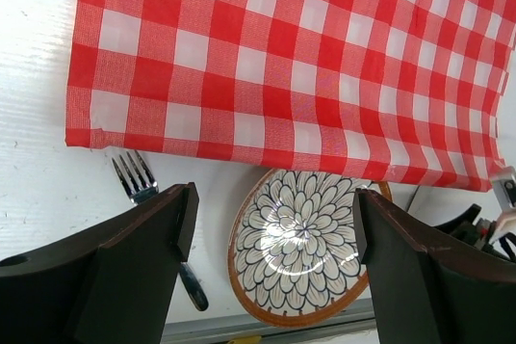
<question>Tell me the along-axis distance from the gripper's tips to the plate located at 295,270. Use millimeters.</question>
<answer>88 millimeters.</answer>
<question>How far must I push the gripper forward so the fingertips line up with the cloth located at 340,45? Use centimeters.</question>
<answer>25.5 centimeters.</answer>
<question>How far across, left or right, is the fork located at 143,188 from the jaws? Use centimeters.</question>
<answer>12.3 centimeters left.</answer>
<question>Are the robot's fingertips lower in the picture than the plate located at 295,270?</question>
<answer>No.</answer>
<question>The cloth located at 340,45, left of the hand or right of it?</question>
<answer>Right.</answer>
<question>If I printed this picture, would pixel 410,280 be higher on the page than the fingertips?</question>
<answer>No.</answer>
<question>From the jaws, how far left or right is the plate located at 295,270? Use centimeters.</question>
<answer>1.3 centimeters right.</answer>
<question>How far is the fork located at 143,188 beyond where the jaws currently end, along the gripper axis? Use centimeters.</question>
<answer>10.6 centimeters.</answer>
